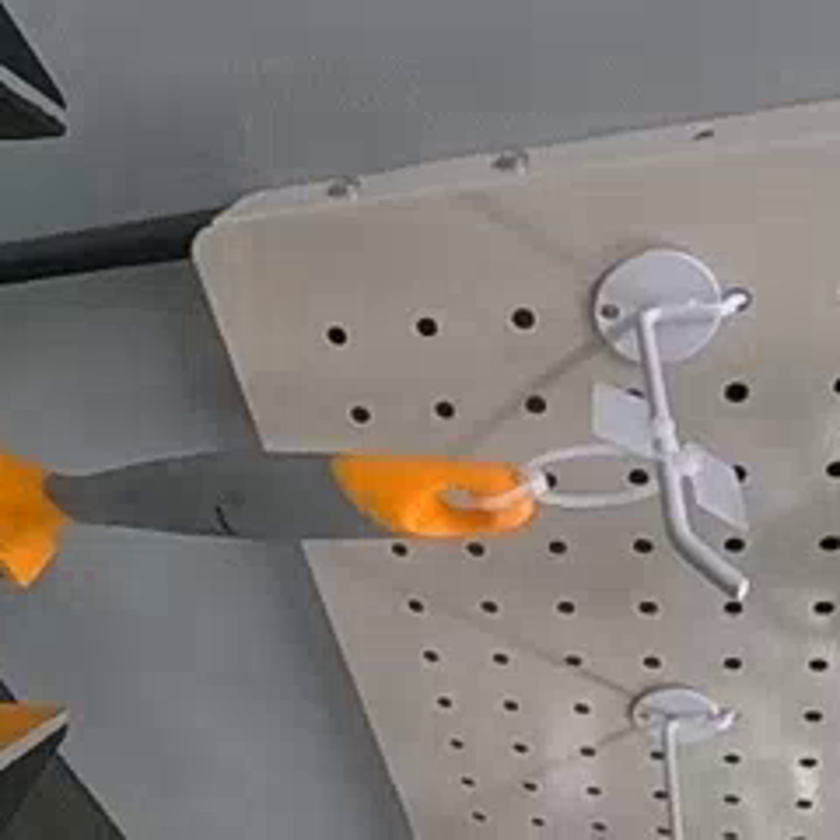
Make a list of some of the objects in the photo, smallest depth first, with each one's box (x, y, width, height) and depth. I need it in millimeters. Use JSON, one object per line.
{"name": "white metal hook", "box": [595, 248, 157, 350], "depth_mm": 204}
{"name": "white metal hook", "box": [630, 686, 105, 154], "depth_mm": 295}

